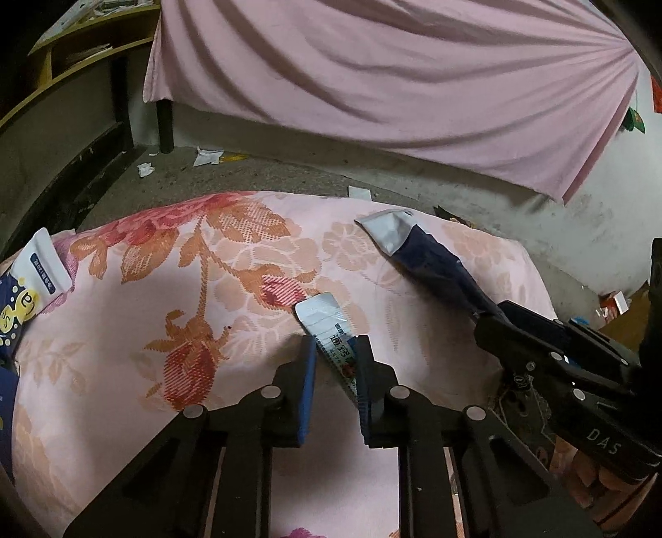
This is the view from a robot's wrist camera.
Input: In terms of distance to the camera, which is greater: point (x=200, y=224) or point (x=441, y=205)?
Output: Point (x=441, y=205).
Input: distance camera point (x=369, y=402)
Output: 7.1 cm.
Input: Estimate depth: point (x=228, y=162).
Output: 89.1 cm.
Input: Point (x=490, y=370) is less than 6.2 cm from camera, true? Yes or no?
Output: No.
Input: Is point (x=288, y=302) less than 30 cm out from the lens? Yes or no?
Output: Yes.
